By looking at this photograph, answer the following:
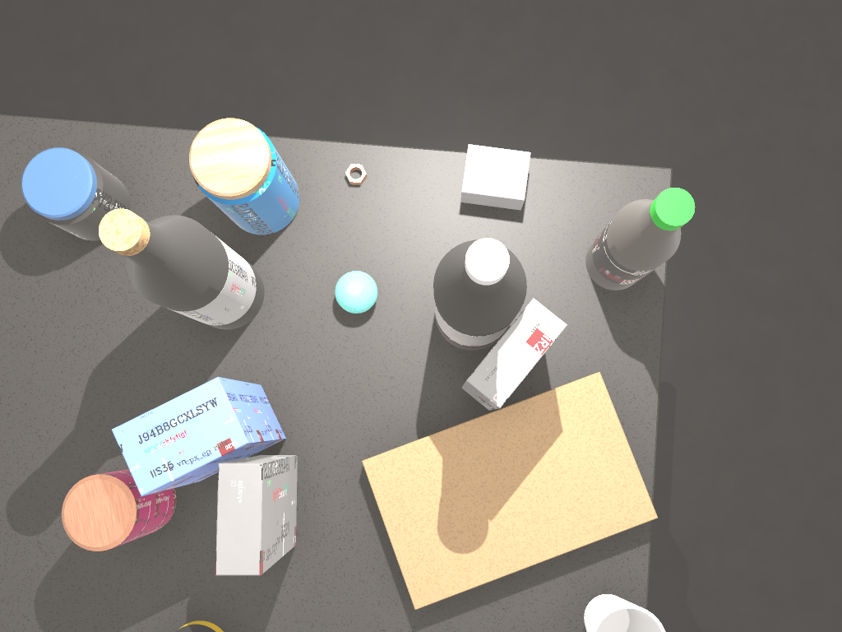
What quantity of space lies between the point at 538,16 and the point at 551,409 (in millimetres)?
1189

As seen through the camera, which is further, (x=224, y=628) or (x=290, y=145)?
(x=290, y=145)

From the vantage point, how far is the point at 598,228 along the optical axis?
0.89m

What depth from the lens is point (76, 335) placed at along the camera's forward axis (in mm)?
890

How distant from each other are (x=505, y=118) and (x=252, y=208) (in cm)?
106.8

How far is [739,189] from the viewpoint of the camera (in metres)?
1.73

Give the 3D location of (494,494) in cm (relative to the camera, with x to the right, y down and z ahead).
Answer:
(7.1, 17.2, 82.8)

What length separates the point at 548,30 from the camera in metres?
1.78

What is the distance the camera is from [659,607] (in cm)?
163.7

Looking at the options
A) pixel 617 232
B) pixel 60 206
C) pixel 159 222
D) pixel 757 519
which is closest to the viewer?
pixel 159 222

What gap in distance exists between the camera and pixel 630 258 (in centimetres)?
74.1

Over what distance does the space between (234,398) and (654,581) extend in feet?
3.87

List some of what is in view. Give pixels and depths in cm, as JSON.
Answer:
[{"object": "nut", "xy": [356, 168], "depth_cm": 89.7}, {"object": "box", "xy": [495, 177], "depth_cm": 85.5}]

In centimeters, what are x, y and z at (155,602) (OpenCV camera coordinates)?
(-26.4, 28.5, 85.6)

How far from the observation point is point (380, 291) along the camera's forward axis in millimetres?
887

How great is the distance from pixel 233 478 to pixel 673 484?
1174 millimetres

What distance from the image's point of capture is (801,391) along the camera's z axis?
167.9 cm

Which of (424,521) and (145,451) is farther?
(424,521)
